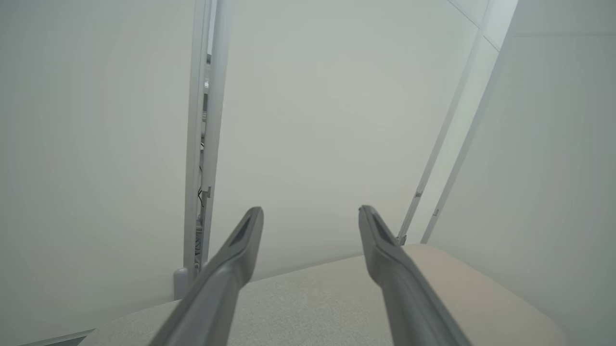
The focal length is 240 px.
Input: dist the spot at pixel (x=361, y=42) to the spot at pixel (x=468, y=161)?
[A] 59.4 centimetres [B] 146.3 centimetres [C] 37.9 centimetres [D] 93.3 centimetres
Output: [A]
Input: Estimate depth: the spot at pixel (x=468, y=161).
[A] 88.5 centimetres [B] 55.4 centimetres
Output: [A]
Input: How far from the camera would you say the spot at pixel (x=417, y=225) is?
[A] 217.0 centimetres [B] 113.5 centimetres [C] 414.8 centimetres
Output: [B]
Input: Give me the range from the camera to the spot at pixel (x=149, y=144).
[A] 86.9 centimetres [B] 137.2 centimetres [C] 55.0 centimetres [D] 34.9 centimetres
Output: [C]
Input: Find the difference in distance from the camera, the spot at pixel (x=147, y=158) versus the spot at pixel (x=123, y=48).
[A] 10.7 centimetres [B] 6.8 centimetres
Output: [A]
